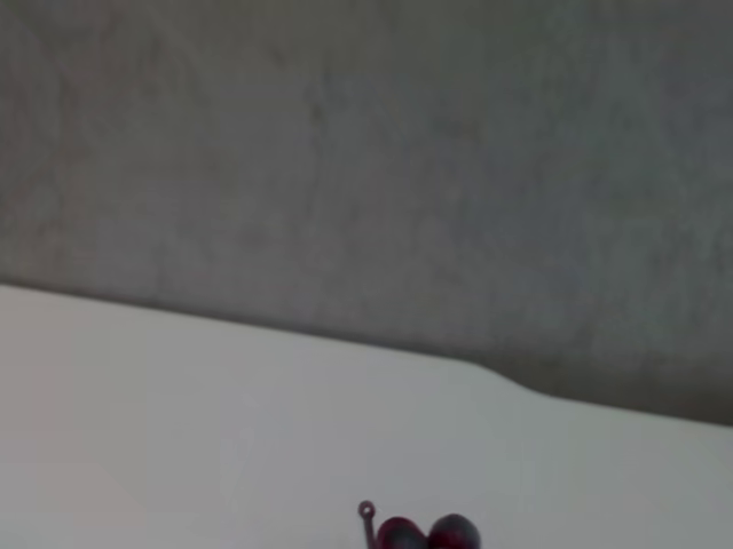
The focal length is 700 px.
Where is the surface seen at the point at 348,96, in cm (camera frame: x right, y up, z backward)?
(-0.6, 10.8, -41.7)

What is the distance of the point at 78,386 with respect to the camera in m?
0.403

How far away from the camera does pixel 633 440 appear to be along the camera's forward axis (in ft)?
1.414

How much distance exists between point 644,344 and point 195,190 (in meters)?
0.314

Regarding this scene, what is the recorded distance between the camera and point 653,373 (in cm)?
48.0

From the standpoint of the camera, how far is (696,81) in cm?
39.7

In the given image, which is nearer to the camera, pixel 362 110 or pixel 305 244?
pixel 362 110

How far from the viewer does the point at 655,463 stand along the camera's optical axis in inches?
16.34

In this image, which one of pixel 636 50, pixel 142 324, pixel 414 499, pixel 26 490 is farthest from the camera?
pixel 142 324

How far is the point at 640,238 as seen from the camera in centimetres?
44.0

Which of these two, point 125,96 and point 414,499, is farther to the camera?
point 125,96

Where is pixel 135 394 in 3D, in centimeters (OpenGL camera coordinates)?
(-12.8, -6.7, -40.3)

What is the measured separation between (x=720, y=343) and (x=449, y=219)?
20.0 cm

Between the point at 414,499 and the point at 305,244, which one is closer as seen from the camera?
the point at 414,499

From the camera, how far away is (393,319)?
480 mm

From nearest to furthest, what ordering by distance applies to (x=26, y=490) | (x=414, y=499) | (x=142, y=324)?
1. (x=26, y=490)
2. (x=414, y=499)
3. (x=142, y=324)

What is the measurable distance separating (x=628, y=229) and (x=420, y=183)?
0.132 metres

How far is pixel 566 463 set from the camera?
402 mm

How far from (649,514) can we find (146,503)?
26.1 cm

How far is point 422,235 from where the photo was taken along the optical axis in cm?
45.2

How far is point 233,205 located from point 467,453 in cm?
21.3

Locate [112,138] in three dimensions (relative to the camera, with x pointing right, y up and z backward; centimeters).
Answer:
(-15.4, 8.7, -44.0)

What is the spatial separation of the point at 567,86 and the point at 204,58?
0.212 meters
